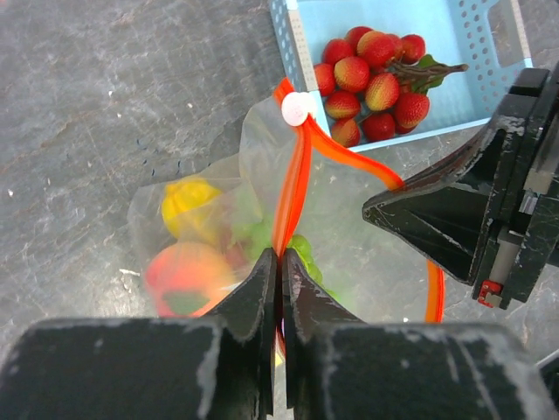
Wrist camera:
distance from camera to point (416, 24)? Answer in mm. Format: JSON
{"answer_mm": 459}
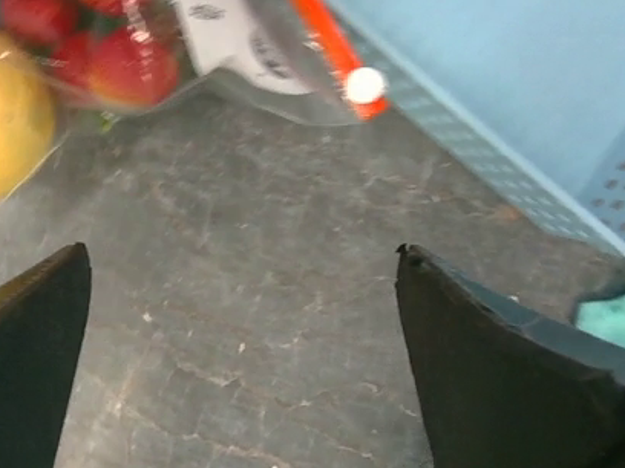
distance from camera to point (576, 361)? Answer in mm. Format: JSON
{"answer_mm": 84}
